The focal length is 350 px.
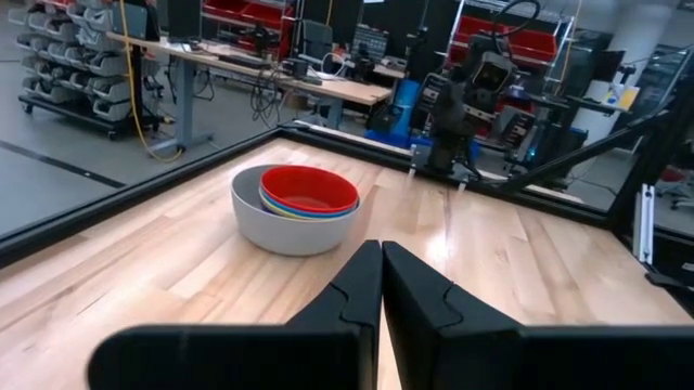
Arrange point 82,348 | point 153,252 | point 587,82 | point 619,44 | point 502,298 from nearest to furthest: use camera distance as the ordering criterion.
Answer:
point 82,348 < point 153,252 < point 502,298 < point 587,82 < point 619,44

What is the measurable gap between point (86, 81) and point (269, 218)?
10.045 ft

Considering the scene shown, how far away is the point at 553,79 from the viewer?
345.0cm

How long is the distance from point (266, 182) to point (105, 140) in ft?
9.404

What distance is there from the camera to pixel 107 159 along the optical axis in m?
2.370

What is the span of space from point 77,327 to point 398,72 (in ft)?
11.256

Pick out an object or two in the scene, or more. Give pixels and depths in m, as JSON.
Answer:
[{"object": "red bowl", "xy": [312, 190], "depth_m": 0.478}, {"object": "grey bowl", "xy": [284, 229], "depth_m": 0.373}]

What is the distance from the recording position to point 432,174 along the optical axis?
73.1 cm

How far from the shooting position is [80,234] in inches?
14.28

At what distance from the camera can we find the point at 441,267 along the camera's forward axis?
0.452m

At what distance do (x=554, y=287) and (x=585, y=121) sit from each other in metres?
3.679

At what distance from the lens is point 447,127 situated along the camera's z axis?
0.697 metres

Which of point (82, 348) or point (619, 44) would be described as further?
point (619, 44)

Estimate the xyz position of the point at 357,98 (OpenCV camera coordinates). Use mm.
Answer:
(41, -568, 1991)

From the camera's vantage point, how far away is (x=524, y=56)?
3.417m

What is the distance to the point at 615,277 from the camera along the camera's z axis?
0.520 meters

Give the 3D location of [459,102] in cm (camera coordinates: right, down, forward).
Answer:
(17.0, -15.0, 54.7)

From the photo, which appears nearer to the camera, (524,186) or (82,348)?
(82,348)
